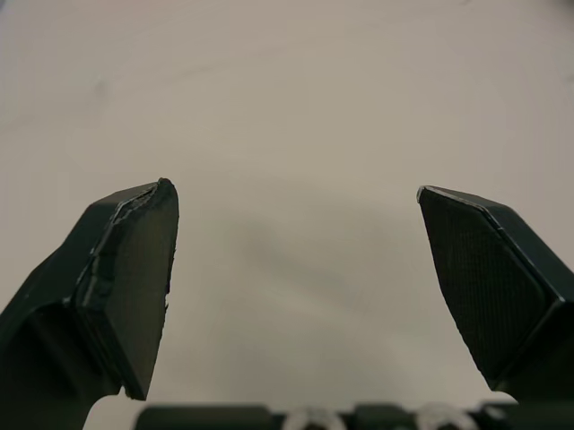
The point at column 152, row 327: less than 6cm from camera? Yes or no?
no

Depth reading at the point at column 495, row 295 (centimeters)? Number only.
6.6

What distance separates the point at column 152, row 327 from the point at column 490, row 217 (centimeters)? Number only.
7.3

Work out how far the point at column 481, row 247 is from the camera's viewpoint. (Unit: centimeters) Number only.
7.0

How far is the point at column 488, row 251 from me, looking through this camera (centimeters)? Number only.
6.8

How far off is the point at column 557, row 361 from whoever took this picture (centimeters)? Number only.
5.6

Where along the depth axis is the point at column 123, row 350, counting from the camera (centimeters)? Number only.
6.1

